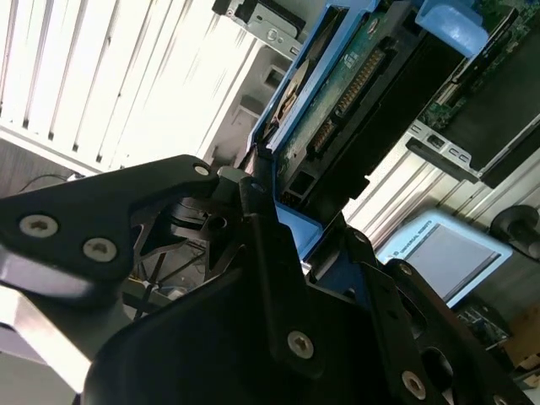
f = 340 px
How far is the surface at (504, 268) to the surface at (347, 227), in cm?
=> They're about 213.9 cm apart.
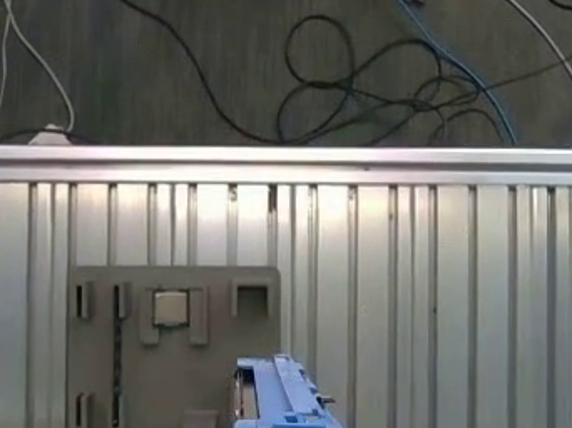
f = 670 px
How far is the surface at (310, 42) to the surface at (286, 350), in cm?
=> They're about 103.6 cm apart.
